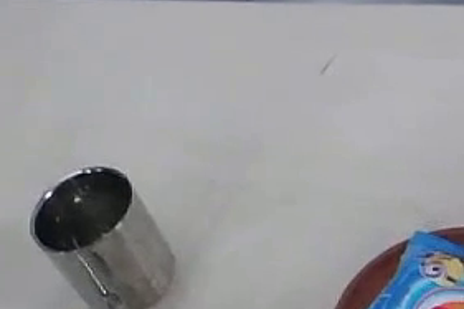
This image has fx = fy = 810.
Prompt: Hey, how wide's the cup near (x=94, y=228)?
Response: 6 cm.

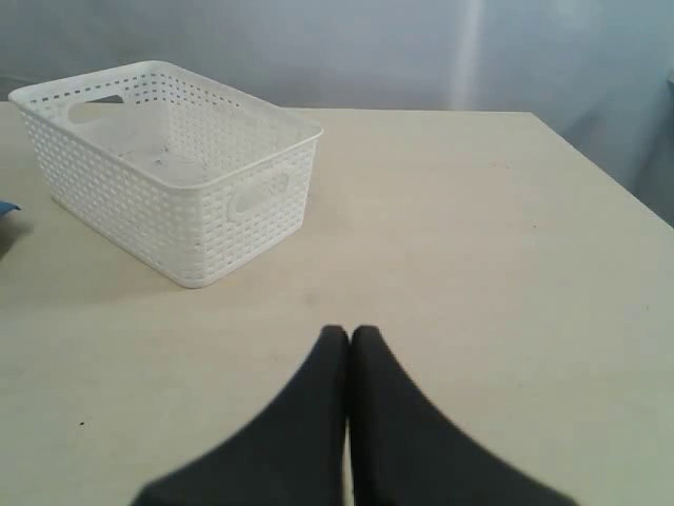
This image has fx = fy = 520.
Prompt: Hey, how wide's the white lattice basket near (x=191, y=174)?
Response: 23 cm.

